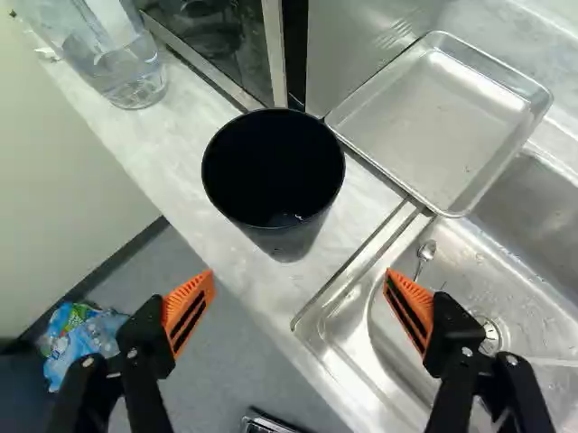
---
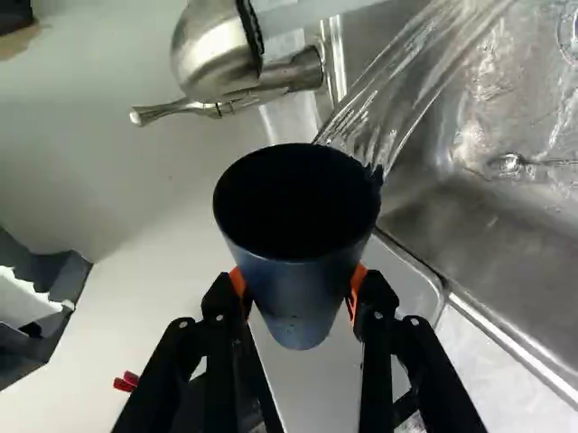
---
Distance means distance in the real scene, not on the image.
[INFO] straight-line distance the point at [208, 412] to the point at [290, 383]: 435 millimetres.
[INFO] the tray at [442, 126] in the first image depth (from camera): 348 millimetres.
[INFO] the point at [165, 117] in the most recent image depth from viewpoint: 368 millimetres.
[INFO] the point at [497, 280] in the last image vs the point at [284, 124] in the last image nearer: The point at [497, 280] in the last image.
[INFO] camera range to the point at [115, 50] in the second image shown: 305 millimetres.
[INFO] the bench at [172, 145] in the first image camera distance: 338 millimetres.
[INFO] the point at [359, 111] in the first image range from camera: 355 millimetres.
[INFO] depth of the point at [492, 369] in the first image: 100 millimetres.
